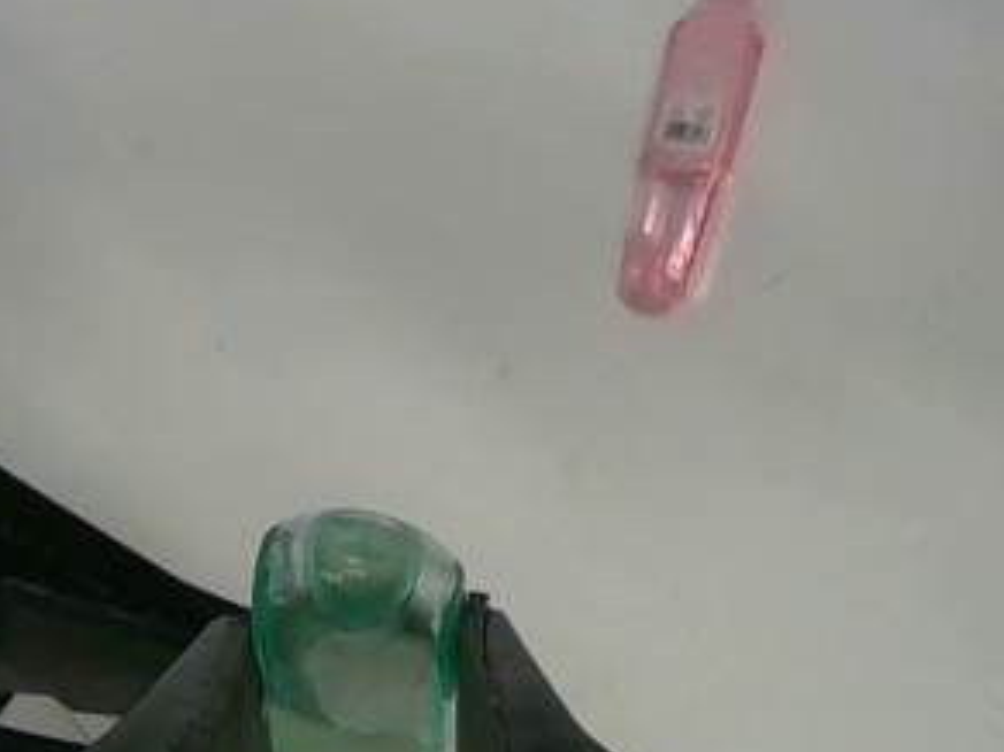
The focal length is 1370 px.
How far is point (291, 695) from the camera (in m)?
0.16
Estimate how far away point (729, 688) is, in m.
0.37
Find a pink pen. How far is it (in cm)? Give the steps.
Pixel: (715, 50)
Opposite edges: (653, 101), (743, 123)
Span in the image = √((743 − 653)² + (123 − 101)²) = 93 px
Physical span ≈ 2.6 cm
Distance from the camera = focal length × physical span ÷ span in the image = 1370 × 2.6 ÷ 93 = 38.3 cm
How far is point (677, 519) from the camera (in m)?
0.38
